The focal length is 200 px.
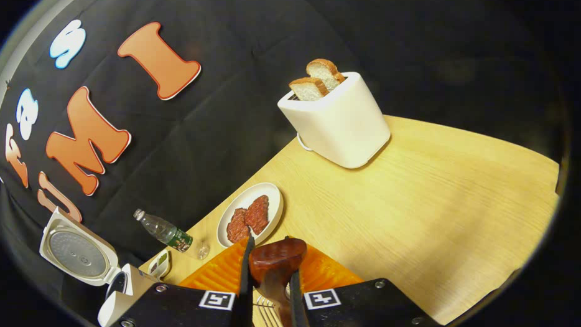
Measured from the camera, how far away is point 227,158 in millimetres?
636

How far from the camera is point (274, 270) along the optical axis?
0.302ft

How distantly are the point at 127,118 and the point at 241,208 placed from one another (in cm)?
48.3

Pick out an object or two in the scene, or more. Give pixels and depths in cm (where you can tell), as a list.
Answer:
- wire chopstick holder (269, 324)
- plate (275, 196)
- white toaster (337, 121): 30.4 cm
- wooden spoon (273, 263): 9.2 cm
- small bottle (164, 230): 39.0 cm

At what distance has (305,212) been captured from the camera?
15.53 inches

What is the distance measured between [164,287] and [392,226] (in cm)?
28.1

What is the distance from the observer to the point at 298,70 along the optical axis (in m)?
0.610

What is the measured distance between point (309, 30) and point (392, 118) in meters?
0.475

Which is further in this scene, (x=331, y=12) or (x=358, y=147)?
(x=331, y=12)

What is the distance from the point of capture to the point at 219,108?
0.568 m

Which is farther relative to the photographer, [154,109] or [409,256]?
[154,109]

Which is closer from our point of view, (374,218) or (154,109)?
(374,218)

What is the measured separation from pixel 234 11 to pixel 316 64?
44.9cm

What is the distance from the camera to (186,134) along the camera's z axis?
554mm

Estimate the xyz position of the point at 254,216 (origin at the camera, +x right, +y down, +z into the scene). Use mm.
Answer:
(-85, 145, 459)

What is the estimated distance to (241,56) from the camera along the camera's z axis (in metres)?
0.527

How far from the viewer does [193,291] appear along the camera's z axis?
2.54 inches

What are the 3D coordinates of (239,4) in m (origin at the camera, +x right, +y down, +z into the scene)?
(-0.149, -0.601, 0.442)
